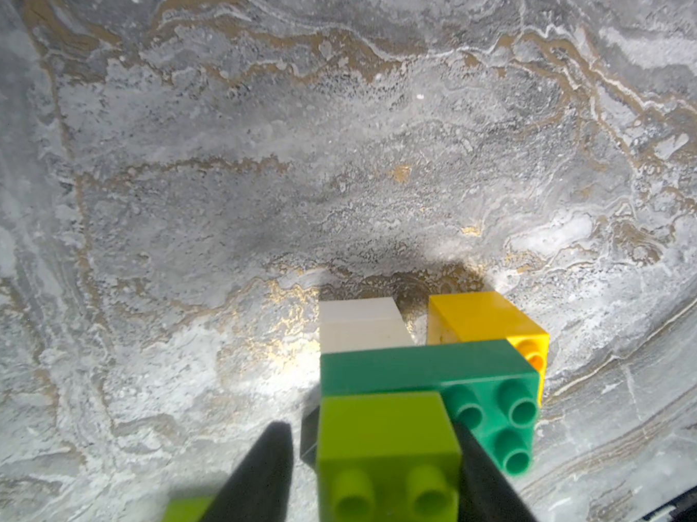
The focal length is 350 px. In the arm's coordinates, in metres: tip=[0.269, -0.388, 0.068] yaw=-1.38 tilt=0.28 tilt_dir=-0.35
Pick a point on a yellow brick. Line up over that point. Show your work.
Yellow brick: at (475, 316)
Going straight down, the gripper lands at: (368, 445)
Gap right in the image ≈ 0.046 m
Gap up in the image ≈ 0.018 m
Image right, in the arm's axes = (cos(yaw), sin(yaw)) = (cos(-1.38), sin(-1.38)) = (0.190, -0.982)
Image up, in the arm's axes = (-sin(yaw), cos(yaw)) = (0.982, 0.190)
Move = gap right · image right + gap up · image up = 0.046 · (0.190, -0.982) + 0.018 · (0.982, 0.190) = (0.026, -0.042) m
Goal = tip + move = (0.269, -0.388) + (0.026, -0.042) = (0.295, -0.430) m
Length of the move = √(0.026² + (-0.042)²) = 0.049 m
Lined up to begin with (within 0.02 m)? 0.049 ≥ 0.02, so no
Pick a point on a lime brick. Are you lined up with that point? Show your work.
Lime brick: at (390, 449)
Going straight down, the gripper lands at: (368, 445)
Gap right in the image ≈ 0.001 m
Gap up in the image ≈ 0.018 m
Image right, in the arm's axes = (cos(yaw), sin(yaw)) = (cos(-1.38), sin(-1.38)) = (0.190, -0.982)
Image up, in the arm's axes = (-sin(yaw), cos(yaw)) = (0.982, 0.190)
Move = gap right · image right + gap up · image up = 0.001 · (0.190, -0.982) + 0.018 · (0.982, 0.190) = (0.018, 0.002) m
Goal = tip + move = (0.269, -0.388) + (0.018, 0.002) = (0.287, -0.386) m
Length of the move = √(0.018² + 0.002²) = 0.018 m
Lined up (within 0.02 m)? 0.018 < 0.02, so yes
